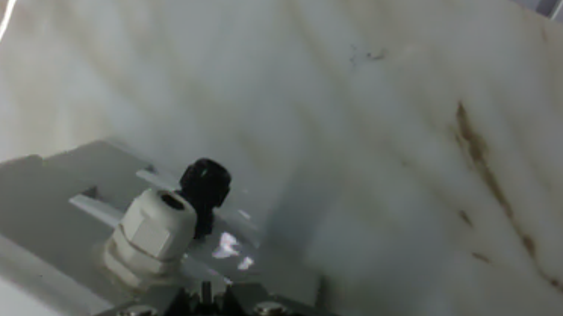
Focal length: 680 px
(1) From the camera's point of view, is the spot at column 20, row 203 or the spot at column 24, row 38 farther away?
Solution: Between the spot at column 24, row 38 and the spot at column 20, row 203, the object deeper in the scene is the spot at column 24, row 38.
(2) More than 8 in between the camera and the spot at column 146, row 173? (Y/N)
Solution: Y
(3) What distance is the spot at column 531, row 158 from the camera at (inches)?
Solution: The spot at column 531, row 158 sits 15.7 in from the camera.
